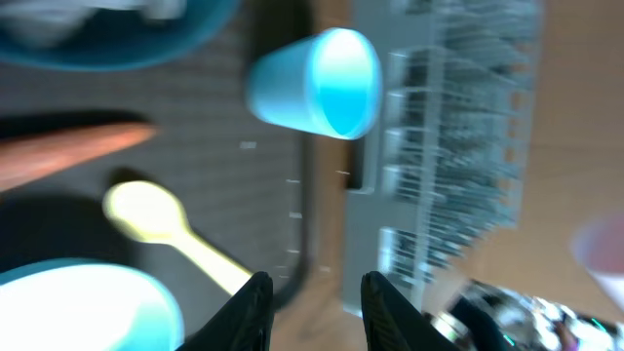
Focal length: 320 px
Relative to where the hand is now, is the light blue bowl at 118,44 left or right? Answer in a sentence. Measured against the claw, the light blue bowl at 118,44 lies left.
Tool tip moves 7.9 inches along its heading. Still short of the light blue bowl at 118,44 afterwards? No
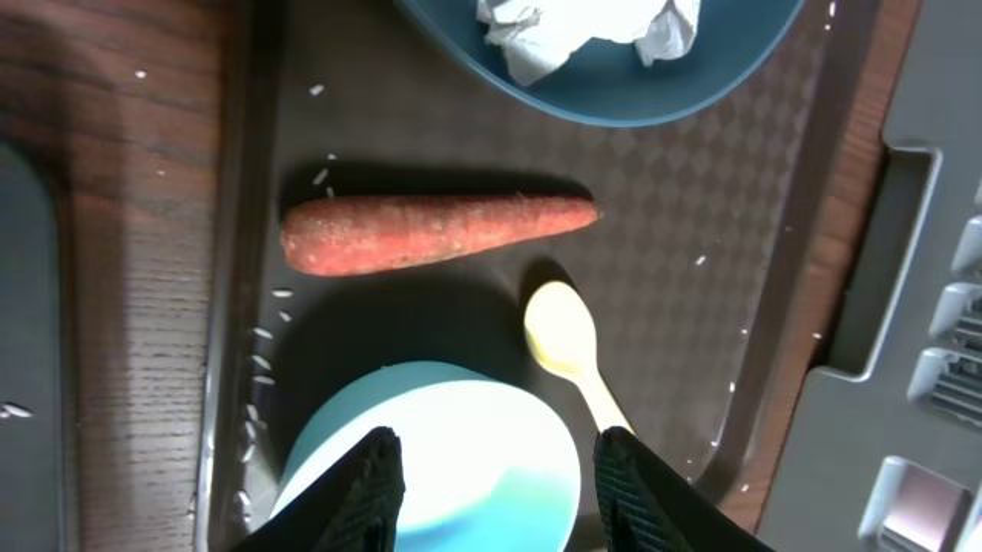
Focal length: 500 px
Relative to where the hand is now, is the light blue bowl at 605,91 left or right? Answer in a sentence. Measured against the claw, the light blue bowl at 605,91 lies right.
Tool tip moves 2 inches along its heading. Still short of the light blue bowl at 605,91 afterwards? Yes
